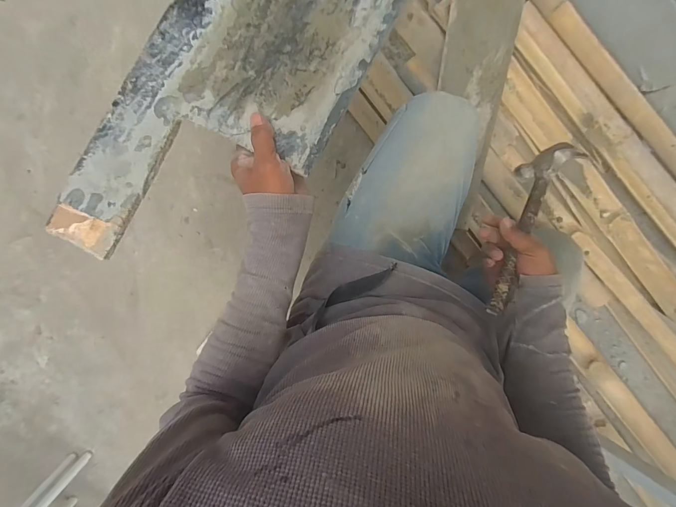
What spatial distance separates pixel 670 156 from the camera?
28.10 inches

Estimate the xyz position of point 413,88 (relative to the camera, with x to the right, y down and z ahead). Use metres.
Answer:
(0.162, -0.355, 0.723)

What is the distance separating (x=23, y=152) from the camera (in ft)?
2.591

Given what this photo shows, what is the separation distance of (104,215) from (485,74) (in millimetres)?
693

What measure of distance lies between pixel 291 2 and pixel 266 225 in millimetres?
260

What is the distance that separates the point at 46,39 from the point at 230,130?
70.2 cm

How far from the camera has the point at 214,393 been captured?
1.163ft

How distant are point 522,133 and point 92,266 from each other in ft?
3.426

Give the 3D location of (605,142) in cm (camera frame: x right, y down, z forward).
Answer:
(56.9, -23.5, 71.5)

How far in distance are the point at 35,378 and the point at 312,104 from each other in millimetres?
1062

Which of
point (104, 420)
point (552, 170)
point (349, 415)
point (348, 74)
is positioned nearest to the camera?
point (349, 415)

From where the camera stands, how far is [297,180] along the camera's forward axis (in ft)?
1.294

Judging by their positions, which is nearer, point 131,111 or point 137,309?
point 131,111

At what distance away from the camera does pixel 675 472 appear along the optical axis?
2.966ft

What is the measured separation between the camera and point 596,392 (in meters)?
0.860

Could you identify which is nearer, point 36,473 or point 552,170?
point 552,170

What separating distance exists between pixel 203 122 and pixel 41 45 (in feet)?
2.232

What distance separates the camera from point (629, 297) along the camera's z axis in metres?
0.780

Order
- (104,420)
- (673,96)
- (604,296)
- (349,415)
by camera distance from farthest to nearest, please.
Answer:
(104,420) > (604,296) > (673,96) > (349,415)

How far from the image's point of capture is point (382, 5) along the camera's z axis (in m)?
0.385

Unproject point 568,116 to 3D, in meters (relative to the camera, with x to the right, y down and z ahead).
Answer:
(0.479, -0.284, 0.697)

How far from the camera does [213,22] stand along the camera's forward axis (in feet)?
1.274

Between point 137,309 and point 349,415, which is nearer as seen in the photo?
point 349,415
